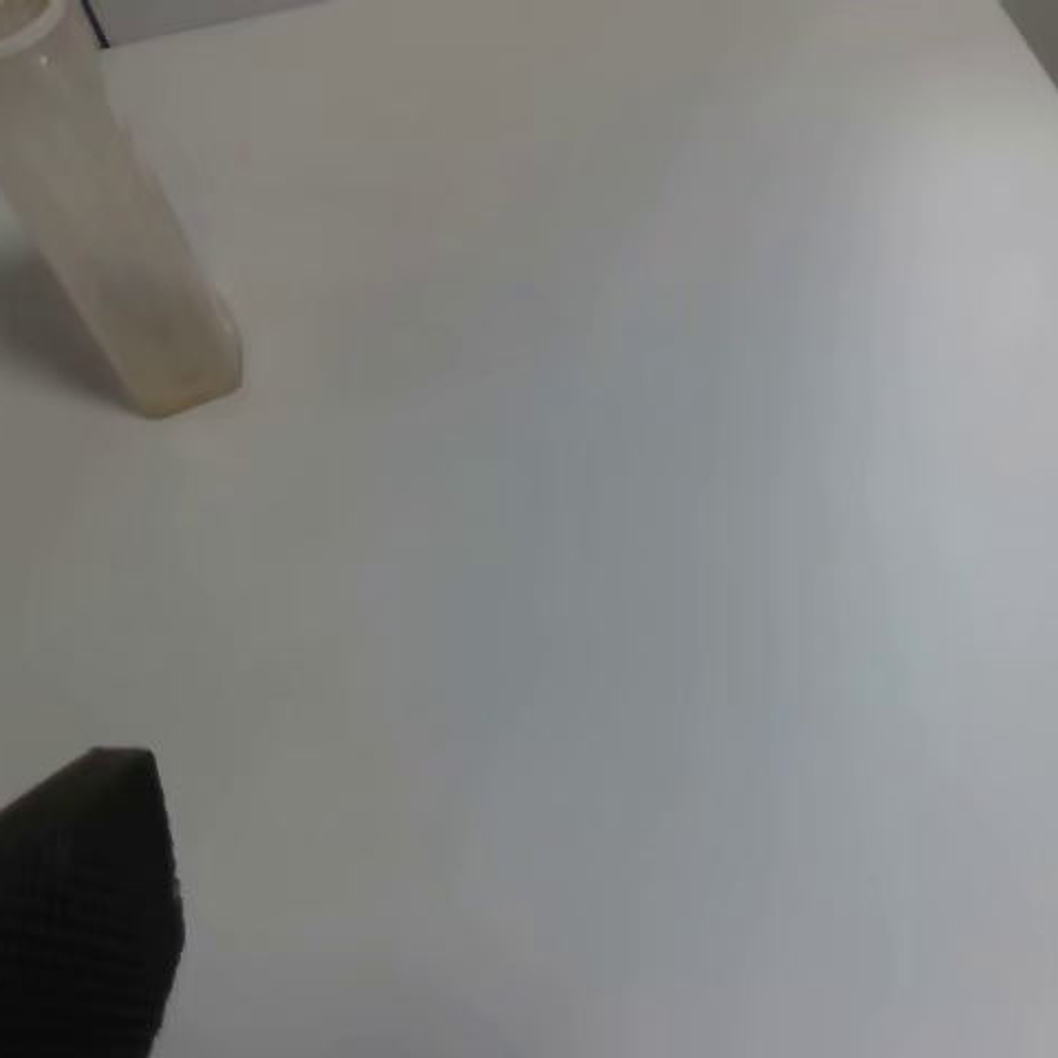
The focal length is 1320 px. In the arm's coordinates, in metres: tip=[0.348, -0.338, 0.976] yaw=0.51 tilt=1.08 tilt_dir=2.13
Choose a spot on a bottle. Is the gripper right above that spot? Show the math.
Bottle: pixel (102, 245)
Spot straight below the gripper: below the picture
Error right in the picture ≈ -0.201 m
Error up in the picture ≈ 0.297 m
Picture right, in the arm's axes = (cos(yaw), sin(yaw)) = (cos(0.51), sin(0.51)) = (0.873, 0.488)
Picture up, in the arm's axes = (-sin(yaw), cos(yaw)) = (-0.488, 0.873)
Move = error right × picture right + error up × picture up = -0.201 × (0.873, 0.488) + 0.297 × (-0.488, 0.873) = (-0.320, 0.161) m
New position = tip + move = (0.348, -0.338) + (-0.320, 0.161) = (0.028, -0.177) m
Length of the move = √((-0.320)² + 0.161²) = 0.358 m
Lined up (within 0.02 m)? 0.358 ≥ 0.02, so no
